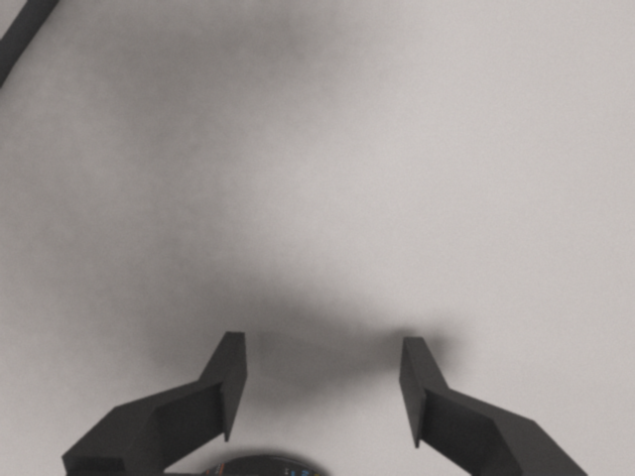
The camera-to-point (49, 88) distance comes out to 11.2 centimetres.
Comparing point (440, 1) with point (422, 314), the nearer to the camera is point (440, 1).
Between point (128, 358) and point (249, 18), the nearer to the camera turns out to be point (249, 18).
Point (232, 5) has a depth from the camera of 10.4 centimetres.
